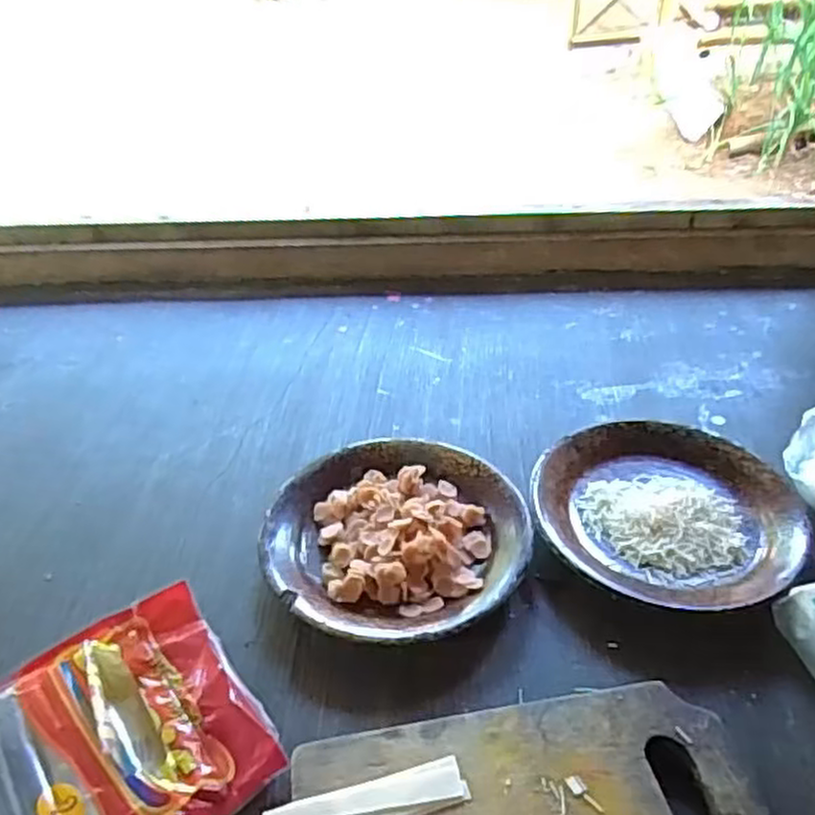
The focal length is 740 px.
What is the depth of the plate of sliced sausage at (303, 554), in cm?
52.6
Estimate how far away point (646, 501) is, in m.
0.528
